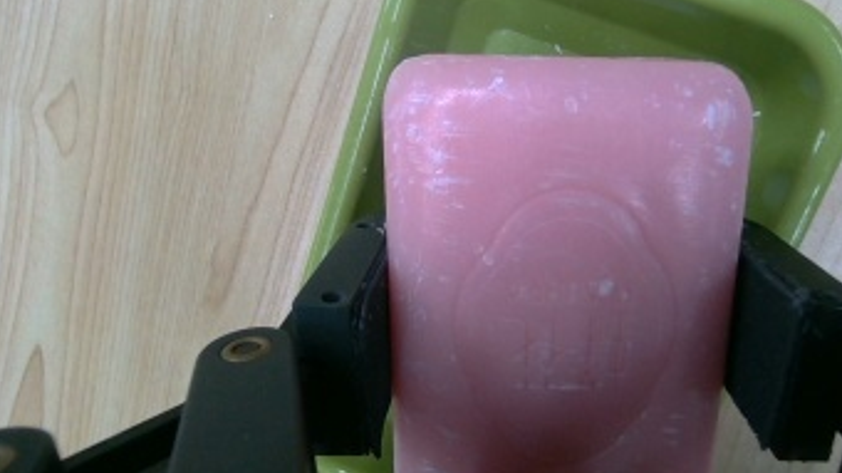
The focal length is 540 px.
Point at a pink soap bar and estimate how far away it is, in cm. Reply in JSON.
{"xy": [565, 162], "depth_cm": 7.1}
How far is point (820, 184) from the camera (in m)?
0.100
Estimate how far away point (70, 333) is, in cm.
16.9
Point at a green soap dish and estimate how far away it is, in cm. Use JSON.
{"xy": [523, 1], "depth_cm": 11.8}
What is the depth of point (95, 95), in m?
0.154
